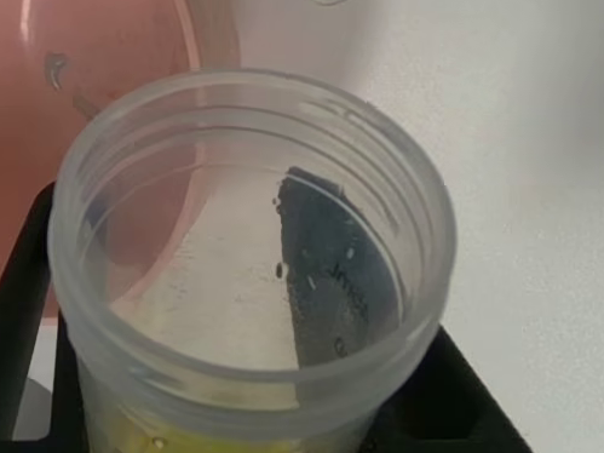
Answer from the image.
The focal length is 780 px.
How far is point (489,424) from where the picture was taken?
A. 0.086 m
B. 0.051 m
A
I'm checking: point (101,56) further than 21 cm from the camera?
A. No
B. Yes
B
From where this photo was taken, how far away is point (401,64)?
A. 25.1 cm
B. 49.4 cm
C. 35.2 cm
A
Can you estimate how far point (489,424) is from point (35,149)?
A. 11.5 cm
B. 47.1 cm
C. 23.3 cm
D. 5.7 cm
C
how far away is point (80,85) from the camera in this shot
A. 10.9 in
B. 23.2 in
A
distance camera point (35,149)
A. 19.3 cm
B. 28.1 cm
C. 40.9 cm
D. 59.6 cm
B
